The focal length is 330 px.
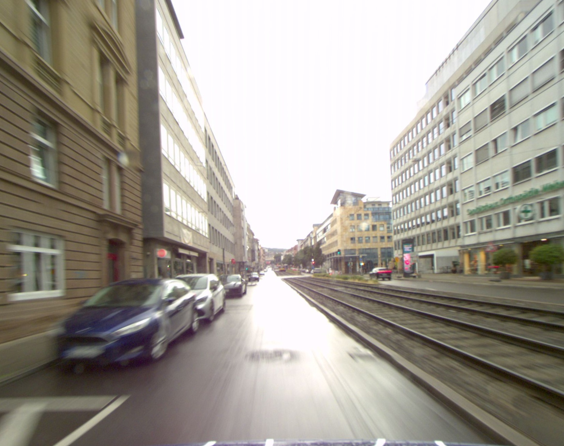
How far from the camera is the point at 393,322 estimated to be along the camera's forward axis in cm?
989

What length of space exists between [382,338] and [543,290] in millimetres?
16468

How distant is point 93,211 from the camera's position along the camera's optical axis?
37.1 feet

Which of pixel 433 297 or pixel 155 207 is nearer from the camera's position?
pixel 433 297

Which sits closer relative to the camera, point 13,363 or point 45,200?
point 13,363

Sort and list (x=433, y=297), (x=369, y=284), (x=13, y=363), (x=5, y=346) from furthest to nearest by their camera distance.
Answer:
(x=369, y=284)
(x=433, y=297)
(x=5, y=346)
(x=13, y=363)

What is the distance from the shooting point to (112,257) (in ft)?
42.5

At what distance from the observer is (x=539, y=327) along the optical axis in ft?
27.7

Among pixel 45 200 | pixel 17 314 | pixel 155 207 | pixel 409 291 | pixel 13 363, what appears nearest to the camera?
pixel 13 363

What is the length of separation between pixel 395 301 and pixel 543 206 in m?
24.1

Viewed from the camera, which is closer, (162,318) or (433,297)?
(162,318)

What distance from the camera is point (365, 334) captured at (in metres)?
8.04

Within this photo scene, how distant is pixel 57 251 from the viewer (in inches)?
368

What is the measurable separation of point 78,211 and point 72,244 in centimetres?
111

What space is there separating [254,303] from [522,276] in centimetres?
2287

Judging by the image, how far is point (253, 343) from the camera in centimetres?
733

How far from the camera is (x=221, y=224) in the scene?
42.0m

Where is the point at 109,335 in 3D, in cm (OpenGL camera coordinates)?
(-274, -177, -491)

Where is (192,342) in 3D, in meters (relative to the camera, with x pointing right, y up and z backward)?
(-2.19, -2.92, -7.61)

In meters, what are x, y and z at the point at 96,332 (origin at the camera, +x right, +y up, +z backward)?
(-2.96, -1.74, -4.93)

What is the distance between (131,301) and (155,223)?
1139 cm

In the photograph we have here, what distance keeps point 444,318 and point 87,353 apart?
9.59 metres

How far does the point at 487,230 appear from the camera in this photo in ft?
104
